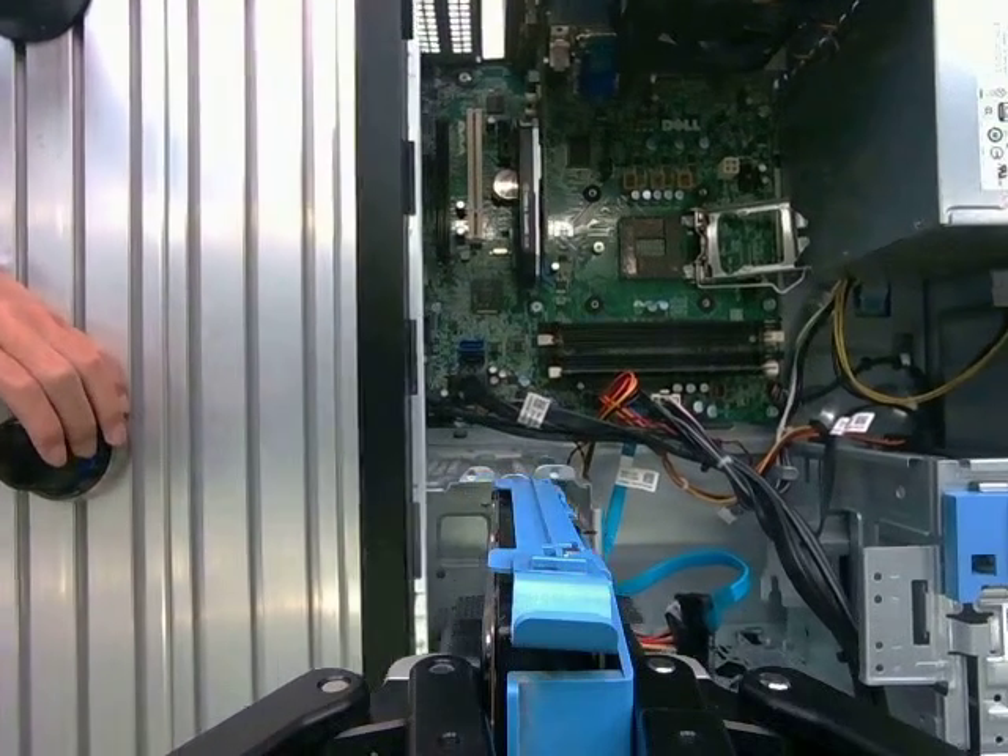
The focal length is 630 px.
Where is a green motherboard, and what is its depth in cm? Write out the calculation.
Pixel: (635, 158)
Edge pixels: (593, 405), (604, 98)
Apparent size = sqrt((604 - 593)**2 + (405 - 98)**2) = 307 px
Real size ~ 20.8 cm
Distance = focal length * real size / apparent size = 630 * 20.8 / 307 = 42.7 cm
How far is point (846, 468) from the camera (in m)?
0.341
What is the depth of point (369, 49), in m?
0.259
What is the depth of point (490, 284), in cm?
41.6
